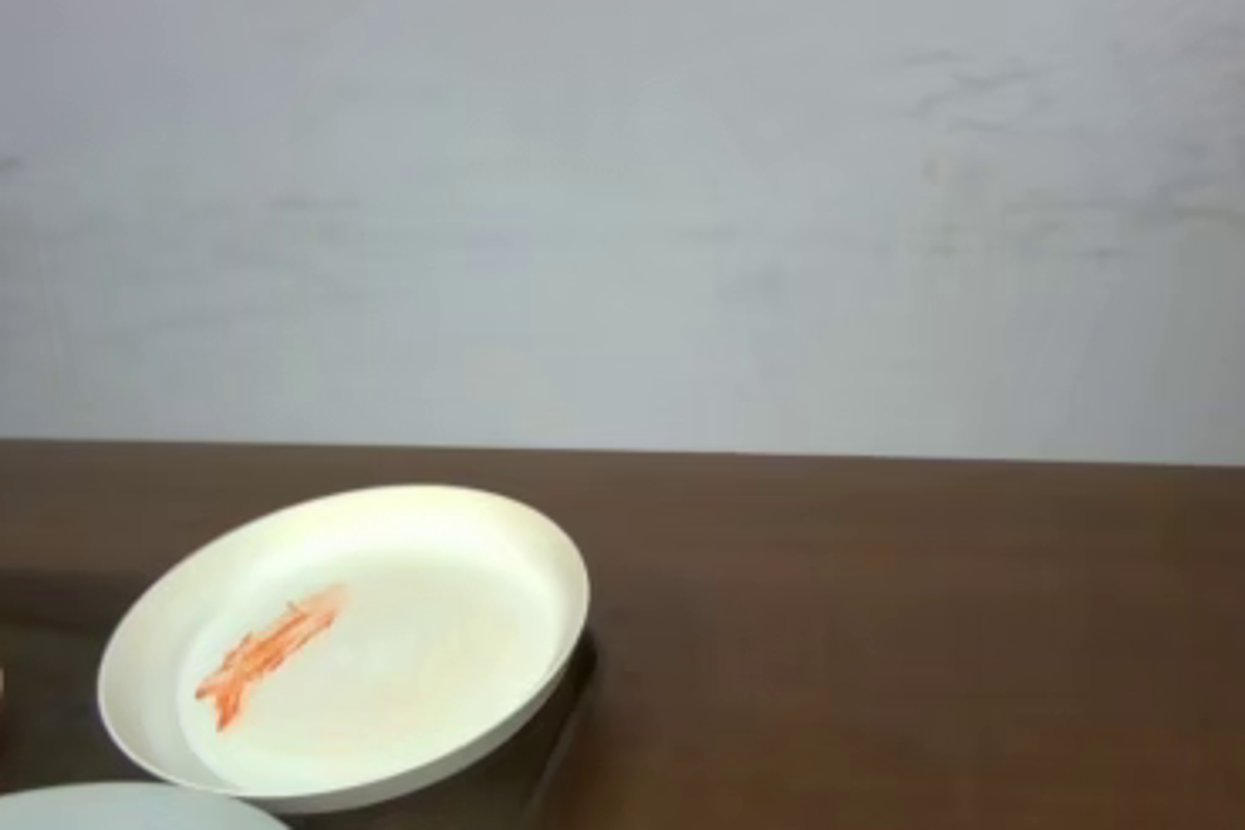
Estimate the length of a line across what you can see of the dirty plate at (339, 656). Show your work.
Actual span ~ 18.5 cm
Edges: (101, 712), (589, 590)
Apparent span = sqrt((589 - 101)**2 + (712 - 590)**2) = 503 px
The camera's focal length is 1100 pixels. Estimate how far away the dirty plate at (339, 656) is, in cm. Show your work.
Distance = focal length * actual span / apparent span = 1100 * 18.5 / 503 = 40.5 cm
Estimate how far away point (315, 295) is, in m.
0.636
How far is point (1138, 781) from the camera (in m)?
0.369
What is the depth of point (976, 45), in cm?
50.9
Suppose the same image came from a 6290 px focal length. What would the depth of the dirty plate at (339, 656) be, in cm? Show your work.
Distance = focal length * actual span / apparent span = 6290 * 18.5 / 503 = 231.3 cm
